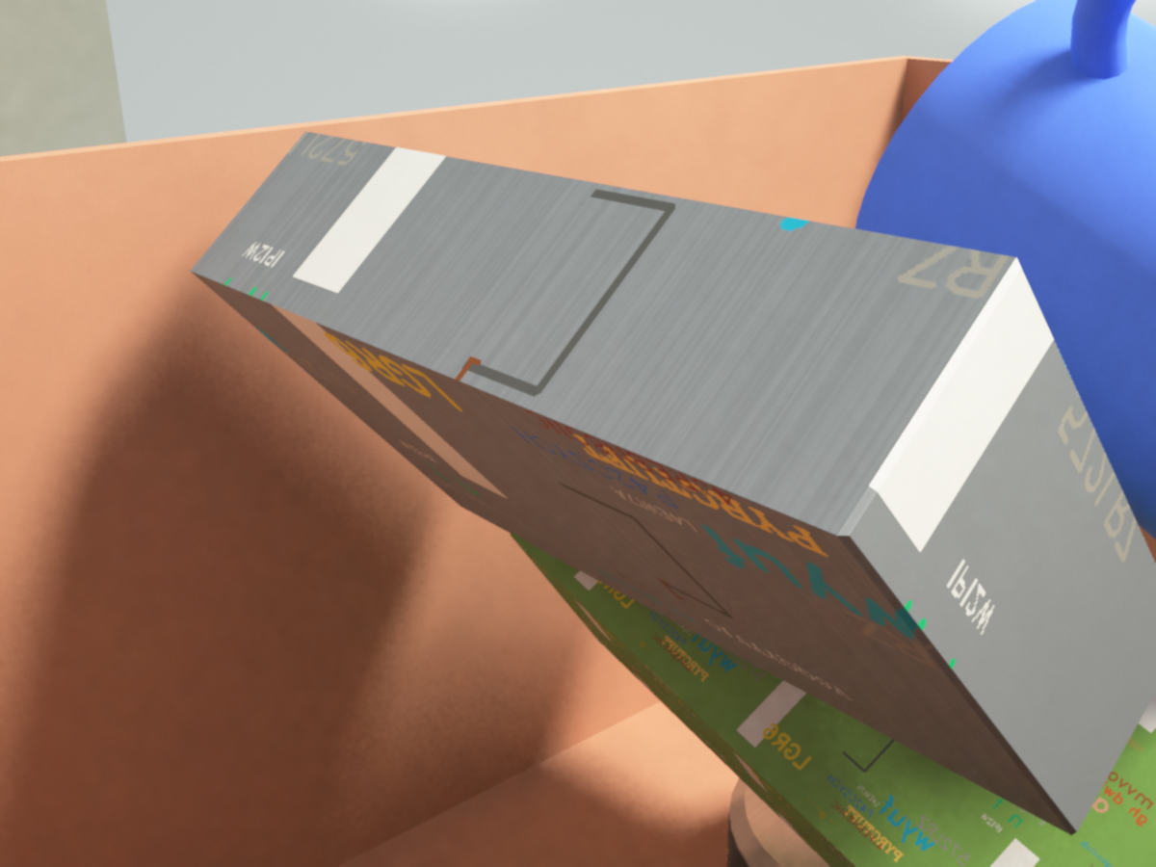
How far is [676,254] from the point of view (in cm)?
17.7

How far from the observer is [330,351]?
23.8 cm

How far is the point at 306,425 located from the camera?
12.63 inches

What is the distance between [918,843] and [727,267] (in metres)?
0.133

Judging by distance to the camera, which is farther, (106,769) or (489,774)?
(489,774)

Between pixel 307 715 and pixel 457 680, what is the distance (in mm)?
51

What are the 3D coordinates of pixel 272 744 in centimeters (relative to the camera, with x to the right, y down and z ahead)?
(-8.5, 8.6, 34.3)

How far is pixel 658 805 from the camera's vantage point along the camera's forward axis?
39.6 cm

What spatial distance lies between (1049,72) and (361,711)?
24.8cm

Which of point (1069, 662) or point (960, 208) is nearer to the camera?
point (1069, 662)

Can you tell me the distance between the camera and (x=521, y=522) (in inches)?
11.02

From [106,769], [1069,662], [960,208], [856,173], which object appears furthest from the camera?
[856,173]

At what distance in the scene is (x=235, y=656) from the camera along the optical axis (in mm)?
327

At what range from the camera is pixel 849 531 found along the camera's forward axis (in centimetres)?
13.5

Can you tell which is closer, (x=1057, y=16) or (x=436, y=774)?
(x=1057, y=16)

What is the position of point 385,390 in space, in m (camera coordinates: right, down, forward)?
(-0.037, -0.008, 0.238)

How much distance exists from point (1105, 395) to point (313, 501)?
0.198m

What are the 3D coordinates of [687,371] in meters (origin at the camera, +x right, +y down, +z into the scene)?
(0.014, -0.008, 0.162)

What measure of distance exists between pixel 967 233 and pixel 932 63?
21.0 cm

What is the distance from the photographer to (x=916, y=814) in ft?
0.800

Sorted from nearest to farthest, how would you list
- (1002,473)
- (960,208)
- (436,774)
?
1. (1002,473)
2. (960,208)
3. (436,774)

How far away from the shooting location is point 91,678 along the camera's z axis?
30.3 cm

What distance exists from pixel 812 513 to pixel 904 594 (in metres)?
0.017
